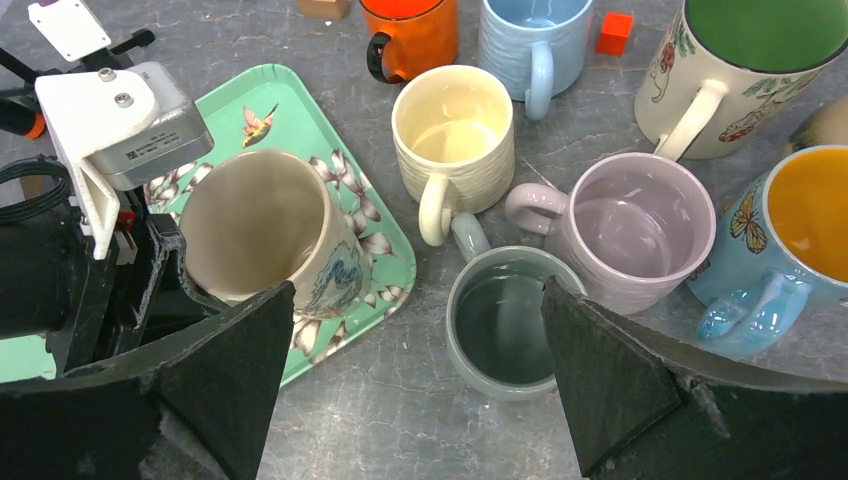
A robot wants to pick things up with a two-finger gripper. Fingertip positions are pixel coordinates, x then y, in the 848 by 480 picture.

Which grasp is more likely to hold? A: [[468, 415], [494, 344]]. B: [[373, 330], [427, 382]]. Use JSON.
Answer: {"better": "A", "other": "misses"}

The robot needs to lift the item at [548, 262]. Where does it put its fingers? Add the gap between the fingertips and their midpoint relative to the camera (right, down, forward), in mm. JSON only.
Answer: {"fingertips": [[451, 252], [504, 301]], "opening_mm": 52, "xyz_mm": [39, 25, 307]}

